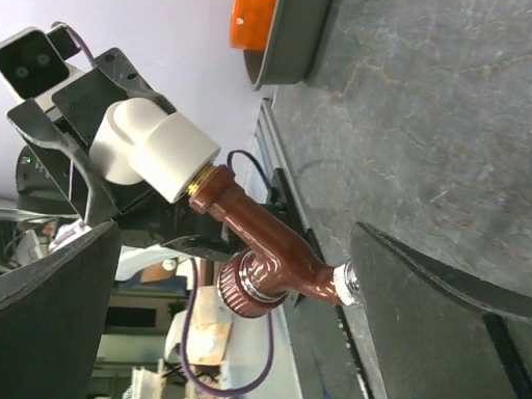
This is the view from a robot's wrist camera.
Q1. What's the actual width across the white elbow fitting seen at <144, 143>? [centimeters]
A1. 3.7 cm

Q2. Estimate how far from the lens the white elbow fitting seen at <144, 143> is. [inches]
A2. 7.7 in

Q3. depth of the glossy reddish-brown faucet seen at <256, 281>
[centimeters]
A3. 20.8 cm

